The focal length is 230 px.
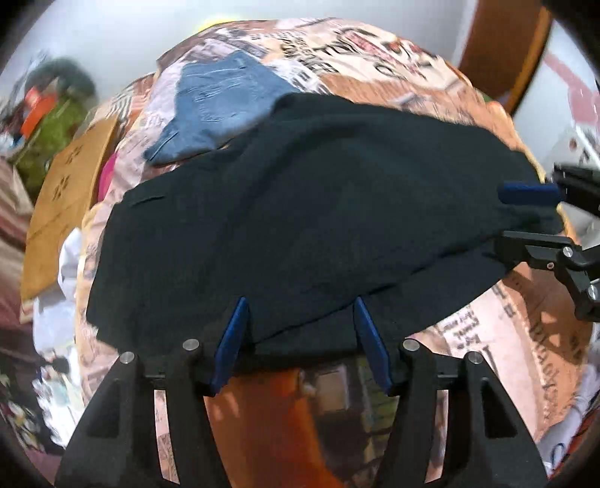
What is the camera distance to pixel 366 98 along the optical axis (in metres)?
0.285

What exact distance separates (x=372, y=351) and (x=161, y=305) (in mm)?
140

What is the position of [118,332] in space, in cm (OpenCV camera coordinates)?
(-14.2, 7.0, 12.6)

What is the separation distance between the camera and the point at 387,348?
0.239 feet

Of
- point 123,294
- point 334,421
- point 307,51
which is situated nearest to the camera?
point 334,421

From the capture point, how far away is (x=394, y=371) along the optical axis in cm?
6.3

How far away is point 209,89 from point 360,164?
0.374 m

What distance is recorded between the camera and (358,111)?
7.84 inches

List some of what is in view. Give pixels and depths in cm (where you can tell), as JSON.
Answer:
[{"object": "dark pants", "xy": [300, 209], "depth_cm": 15.0}, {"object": "printed bedspread", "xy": [506, 338]}]

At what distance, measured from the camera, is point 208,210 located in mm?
172

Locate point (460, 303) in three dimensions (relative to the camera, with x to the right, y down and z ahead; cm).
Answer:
(8.6, 3.3, 10.0)

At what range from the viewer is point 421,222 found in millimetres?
128

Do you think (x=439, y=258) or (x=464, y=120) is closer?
(x=439, y=258)

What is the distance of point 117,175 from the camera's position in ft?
0.773

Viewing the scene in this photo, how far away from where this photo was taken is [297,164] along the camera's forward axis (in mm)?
169

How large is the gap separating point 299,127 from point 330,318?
15.1 centimetres

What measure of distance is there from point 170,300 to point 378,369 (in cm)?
13.8

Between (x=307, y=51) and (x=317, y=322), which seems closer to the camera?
(x=317, y=322)
